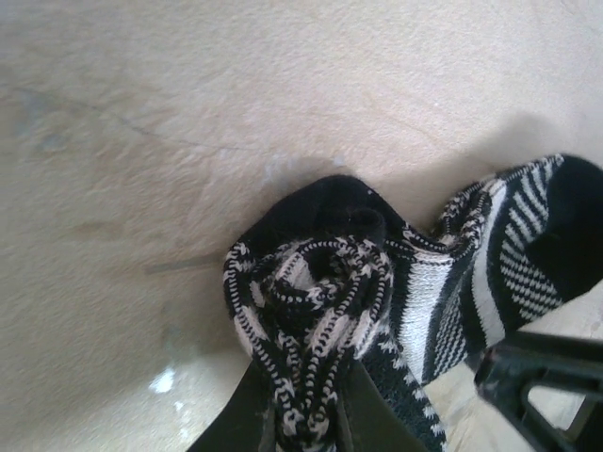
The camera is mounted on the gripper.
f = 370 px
**Question:** Estimate the distance from the camera to the black sock at (471, 274). [metres]
**Answer:** 0.129 m.

**Question:** Estimate the distance from the camera to the point at (133, 322). [metres]
**Answer:** 0.085 m.

**Question:** Estimate the distance from the camera to the point at (576, 143). [metres]
**Answer:** 0.182 m.

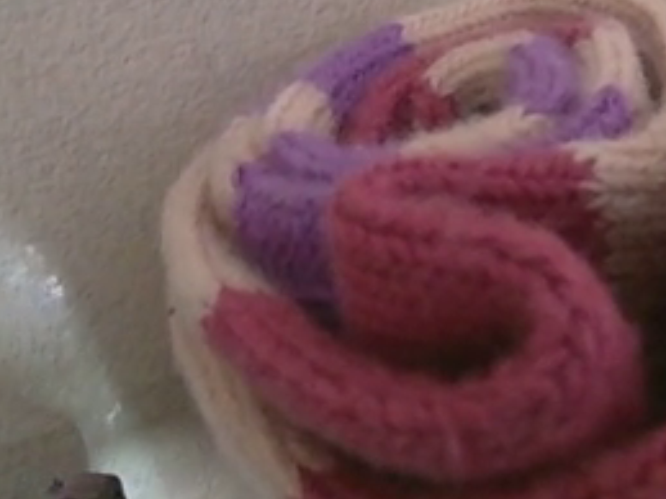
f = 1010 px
**Question:** Estimate the distance from the camera to the point at (561, 307). [metres]
**Answer:** 0.070 m.

**Question:** Estimate the distance from the camera to the point at (312, 399). [metres]
**Answer:** 0.076 m.

**Question:** Estimate the distance from the camera to the point at (579, 384). [metres]
**Answer:** 0.068 m.

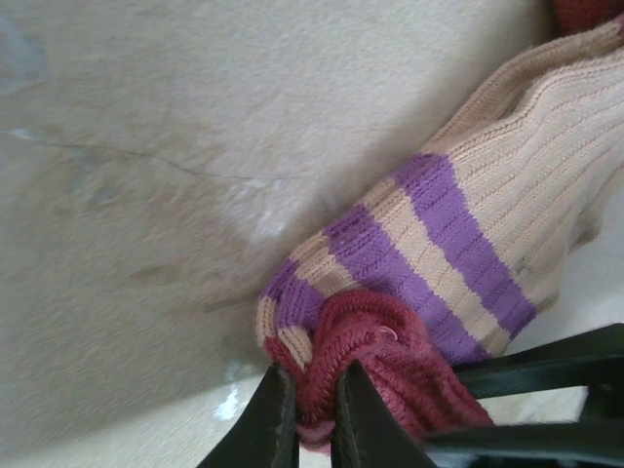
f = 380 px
**Question:** Estimate the distance from the camera to the dark red cuff at (384, 341). [metres]
**Answer:** 0.088 m.

**Question:** Estimate the distance from the camera to the point at (359, 365). [metres]
**Answer:** 0.079 m.

**Question:** Estimate the distance from the camera to the point at (597, 132). [metres]
**Answer:** 0.113 m.

